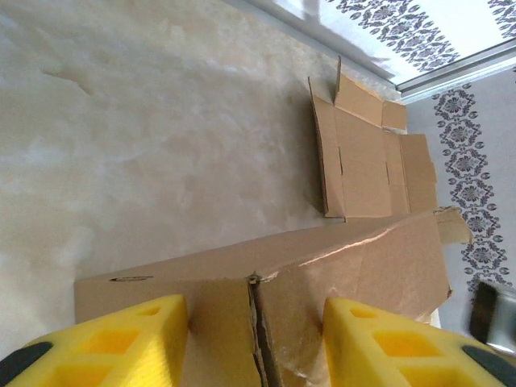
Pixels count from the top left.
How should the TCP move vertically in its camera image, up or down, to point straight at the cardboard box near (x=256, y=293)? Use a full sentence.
To aim directly at the cardboard box near (x=256, y=293), the end effector must shift, in its own camera frame, up.

